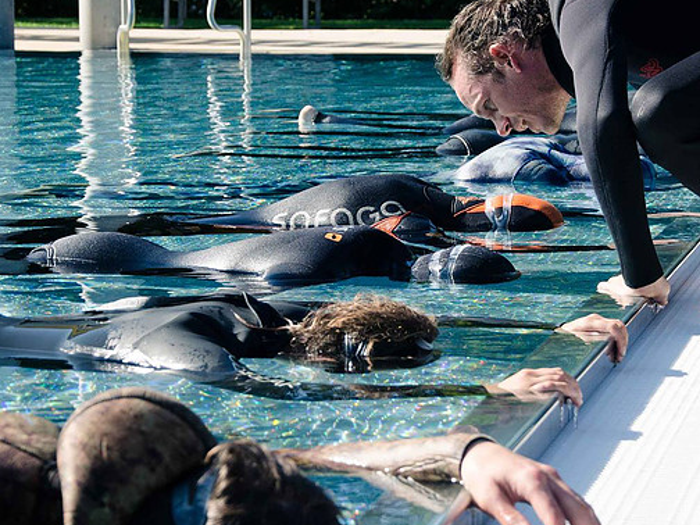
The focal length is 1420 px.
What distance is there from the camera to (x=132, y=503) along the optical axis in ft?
7.14

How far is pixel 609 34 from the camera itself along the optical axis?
3.55 m

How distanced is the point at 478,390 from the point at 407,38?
1574 cm

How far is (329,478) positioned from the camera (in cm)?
260

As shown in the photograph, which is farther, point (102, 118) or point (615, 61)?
point (102, 118)

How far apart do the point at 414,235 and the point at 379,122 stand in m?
4.46

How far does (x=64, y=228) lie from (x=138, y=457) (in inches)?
145

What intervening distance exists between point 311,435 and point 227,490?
36.5 inches

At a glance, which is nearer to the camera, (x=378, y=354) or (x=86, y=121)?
(x=378, y=354)

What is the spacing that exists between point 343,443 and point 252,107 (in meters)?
8.00

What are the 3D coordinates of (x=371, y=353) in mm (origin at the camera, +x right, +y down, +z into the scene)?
(55, 231, 3618)

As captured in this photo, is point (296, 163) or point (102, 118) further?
point (102, 118)

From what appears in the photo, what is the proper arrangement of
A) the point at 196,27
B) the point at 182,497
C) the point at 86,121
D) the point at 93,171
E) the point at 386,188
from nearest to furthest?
the point at 182,497 < the point at 386,188 < the point at 93,171 < the point at 86,121 < the point at 196,27

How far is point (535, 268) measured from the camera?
5081mm

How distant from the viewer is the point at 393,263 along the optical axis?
4.87m

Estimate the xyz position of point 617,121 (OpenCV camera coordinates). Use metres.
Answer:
(0.66, -0.35, 3.49)

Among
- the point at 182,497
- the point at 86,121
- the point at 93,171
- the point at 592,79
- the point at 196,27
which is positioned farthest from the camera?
the point at 196,27

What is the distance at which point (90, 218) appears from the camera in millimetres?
6017

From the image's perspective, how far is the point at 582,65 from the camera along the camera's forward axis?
357 cm

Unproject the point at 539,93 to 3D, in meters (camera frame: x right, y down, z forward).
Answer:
(0.53, -0.47, 3.91)

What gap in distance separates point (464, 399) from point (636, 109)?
900 millimetres

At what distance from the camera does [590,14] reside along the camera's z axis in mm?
3621

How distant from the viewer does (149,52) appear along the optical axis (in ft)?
52.4
